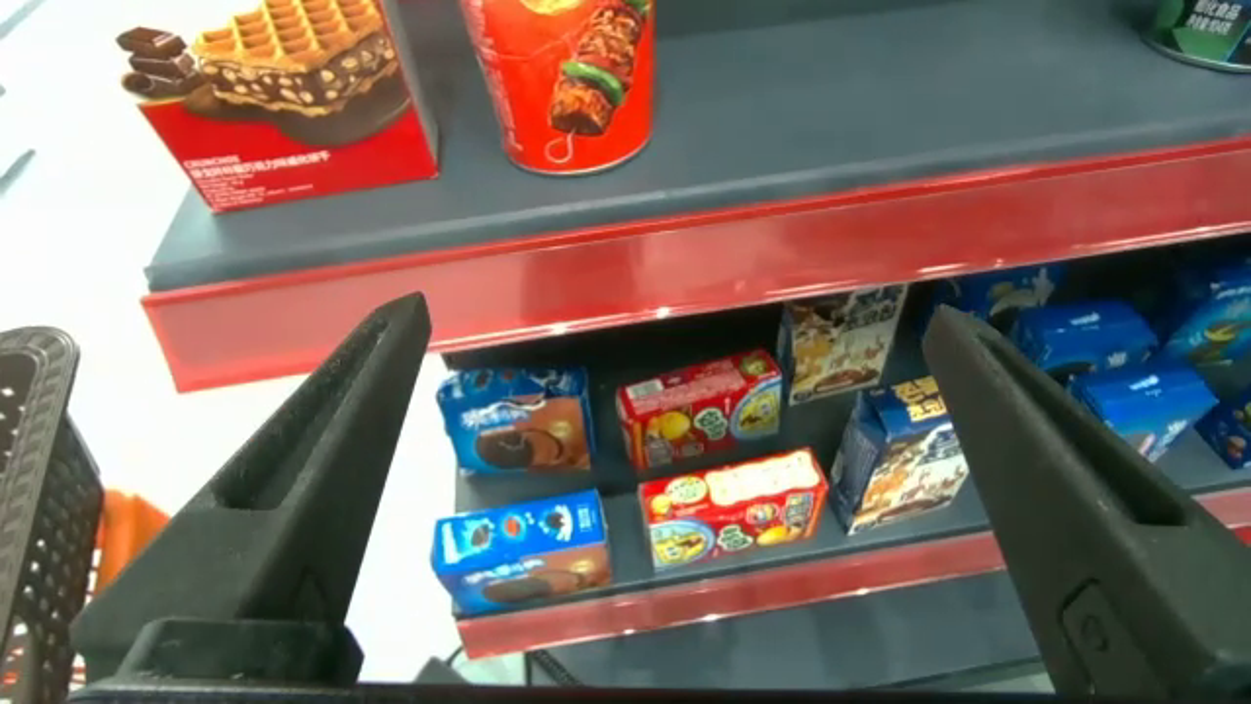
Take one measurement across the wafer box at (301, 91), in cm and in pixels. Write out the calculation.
True size ≈ 10.0 cm
Edges: (145, 116), (415, 73)
Size in pixels = √((415 − 145)² + (116 − 73)²) = 273 px
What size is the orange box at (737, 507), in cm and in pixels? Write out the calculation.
True size ≈ 15.1 cm
Edges: (649, 526), (827, 488)
Size in pixels = √((827 − 649)² + (526 − 488)²) = 182 px
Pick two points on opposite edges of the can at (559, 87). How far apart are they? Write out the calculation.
True size ≈ 6.5 cm
Edges: (489, 87), (653, 87)
Size in pixels = 653 − 489 = 164 px
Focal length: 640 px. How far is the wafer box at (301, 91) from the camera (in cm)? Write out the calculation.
Distance from the camera = focal length × true size ÷ size in pixels = 640 × 10.0 ÷ 273 = 23.4 cm
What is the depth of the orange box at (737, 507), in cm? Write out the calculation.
Distance from the camera = focal length × true size ÷ size in pixels = 640 × 15.1 ÷ 182 = 53.1 cm
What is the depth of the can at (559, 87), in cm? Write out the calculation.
Distance from the camera = focal length × true size ÷ size in pixels = 640 × 6.5 ÷ 164 = 25.4 cm
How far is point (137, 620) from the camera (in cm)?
6.5
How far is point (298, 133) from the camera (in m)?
0.247
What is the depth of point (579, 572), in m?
0.525
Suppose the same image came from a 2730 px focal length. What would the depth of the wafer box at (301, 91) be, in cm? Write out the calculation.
Distance from the camera = focal length × true size ÷ size in pixels = 2730 × 10.0 ÷ 273 = 100.0 cm
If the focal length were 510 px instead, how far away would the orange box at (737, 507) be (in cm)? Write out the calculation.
Distance from the camera = focal length × true size ÷ size in pixels = 510 × 15.1 ÷ 182 = 42.3 cm
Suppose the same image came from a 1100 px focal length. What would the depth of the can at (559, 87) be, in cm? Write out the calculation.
Distance from the camera = focal length × true size ÷ size in pixels = 1100 × 6.5 ÷ 164 = 43.6 cm
